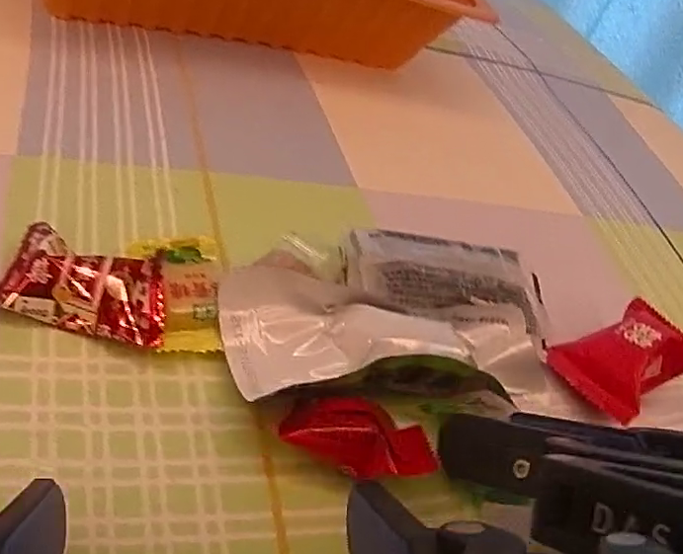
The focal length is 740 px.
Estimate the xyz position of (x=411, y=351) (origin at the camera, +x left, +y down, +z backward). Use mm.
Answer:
(-21, 22, -218)

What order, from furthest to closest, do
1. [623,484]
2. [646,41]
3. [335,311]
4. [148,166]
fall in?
[646,41], [148,166], [335,311], [623,484]

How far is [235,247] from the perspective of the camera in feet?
0.88

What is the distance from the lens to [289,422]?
0.661 ft

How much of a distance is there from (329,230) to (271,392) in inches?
4.20

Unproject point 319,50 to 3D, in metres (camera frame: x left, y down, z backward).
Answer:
(0.010, -0.129, -0.410)

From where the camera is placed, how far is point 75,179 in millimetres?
261

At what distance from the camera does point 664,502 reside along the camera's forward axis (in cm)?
12.5

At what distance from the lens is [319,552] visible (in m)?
0.19

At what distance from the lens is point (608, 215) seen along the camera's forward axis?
41.1cm

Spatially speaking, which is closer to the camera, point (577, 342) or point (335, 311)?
point (335, 311)

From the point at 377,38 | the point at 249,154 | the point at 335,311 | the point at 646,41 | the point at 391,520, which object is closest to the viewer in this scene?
the point at 391,520

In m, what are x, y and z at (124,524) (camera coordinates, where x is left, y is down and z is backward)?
(0.053, 0.063, -0.173)

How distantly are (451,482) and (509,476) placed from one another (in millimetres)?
29

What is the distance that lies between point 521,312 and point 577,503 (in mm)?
129

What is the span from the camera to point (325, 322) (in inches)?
9.07

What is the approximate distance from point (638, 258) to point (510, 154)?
94mm

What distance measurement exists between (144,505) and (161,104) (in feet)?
0.65

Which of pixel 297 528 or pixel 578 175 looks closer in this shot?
pixel 297 528

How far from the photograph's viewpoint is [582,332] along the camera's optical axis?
0.32m

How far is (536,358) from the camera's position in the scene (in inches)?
10.28

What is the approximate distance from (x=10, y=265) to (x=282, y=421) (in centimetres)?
10.1
